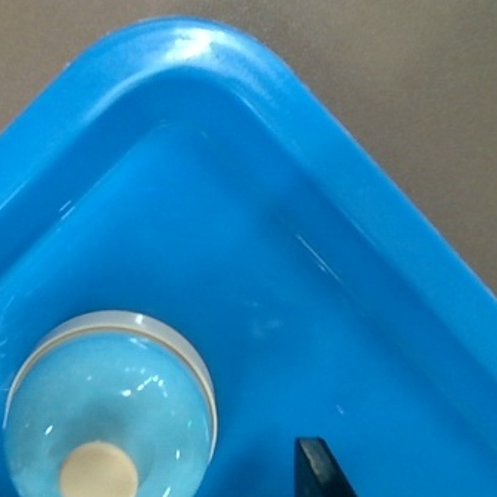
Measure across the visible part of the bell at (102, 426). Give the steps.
Physical size ≈ 6.1 cm
Edge pixels: (3, 426), (217, 426)
Size in pixels = 217 - 3 = 214 px
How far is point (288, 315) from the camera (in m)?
0.180
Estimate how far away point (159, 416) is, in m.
0.153
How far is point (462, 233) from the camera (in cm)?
17.8
